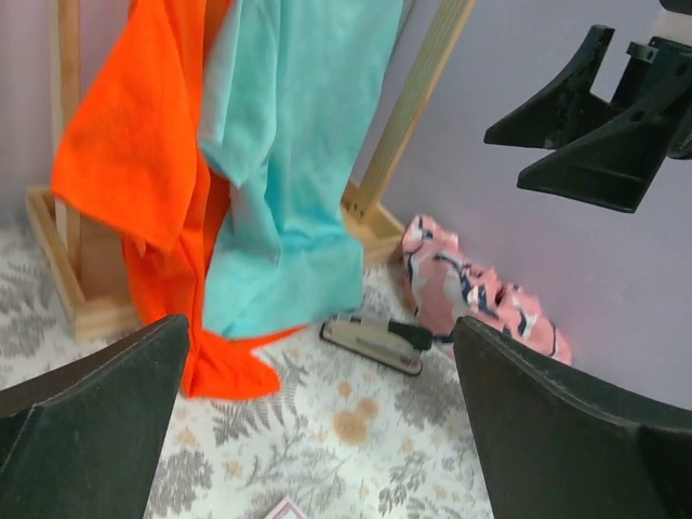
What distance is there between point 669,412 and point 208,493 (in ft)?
1.539

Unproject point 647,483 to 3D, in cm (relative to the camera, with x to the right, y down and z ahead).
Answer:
(4.0, 3.0, 6.2)

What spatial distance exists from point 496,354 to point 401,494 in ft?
1.586

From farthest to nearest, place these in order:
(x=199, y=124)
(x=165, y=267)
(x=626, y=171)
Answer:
(x=165, y=267) → (x=199, y=124) → (x=626, y=171)

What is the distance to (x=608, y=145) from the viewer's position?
311 millimetres

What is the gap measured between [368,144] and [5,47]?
22.84 inches

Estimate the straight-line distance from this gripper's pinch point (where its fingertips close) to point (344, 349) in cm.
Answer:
52.5

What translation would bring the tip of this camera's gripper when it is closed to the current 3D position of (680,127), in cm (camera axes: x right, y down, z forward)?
(21.5, -10.2, 14.5)

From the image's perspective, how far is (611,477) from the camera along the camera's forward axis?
6.9 centimetres

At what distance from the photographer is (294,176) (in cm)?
67.9

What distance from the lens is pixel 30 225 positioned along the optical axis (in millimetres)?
616

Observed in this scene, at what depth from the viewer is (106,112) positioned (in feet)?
0.891

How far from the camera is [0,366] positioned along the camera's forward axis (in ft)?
1.529

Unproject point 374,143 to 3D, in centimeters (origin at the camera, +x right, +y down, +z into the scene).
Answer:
(5.3, -22.1, 88.9)

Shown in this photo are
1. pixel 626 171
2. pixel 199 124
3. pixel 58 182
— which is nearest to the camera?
pixel 58 182

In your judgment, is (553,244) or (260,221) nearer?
(260,221)

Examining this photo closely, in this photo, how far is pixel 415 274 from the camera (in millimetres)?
760

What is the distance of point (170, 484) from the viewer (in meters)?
0.444

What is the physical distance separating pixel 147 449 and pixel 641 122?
0.326 meters

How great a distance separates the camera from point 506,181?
2.689ft

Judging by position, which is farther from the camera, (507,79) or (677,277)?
(507,79)

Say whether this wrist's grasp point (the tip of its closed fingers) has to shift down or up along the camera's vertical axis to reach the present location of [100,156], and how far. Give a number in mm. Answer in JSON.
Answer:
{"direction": "up", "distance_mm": 84}

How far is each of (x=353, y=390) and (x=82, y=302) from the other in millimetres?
345

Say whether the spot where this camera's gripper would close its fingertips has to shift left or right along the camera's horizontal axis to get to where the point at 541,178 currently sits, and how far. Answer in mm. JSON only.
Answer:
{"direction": "right", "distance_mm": 142}

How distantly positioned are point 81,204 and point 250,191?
0.289 m

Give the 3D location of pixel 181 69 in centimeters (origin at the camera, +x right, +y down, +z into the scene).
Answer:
(-11.2, -12.9, 31.2)

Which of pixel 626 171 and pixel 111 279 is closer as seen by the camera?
pixel 626 171
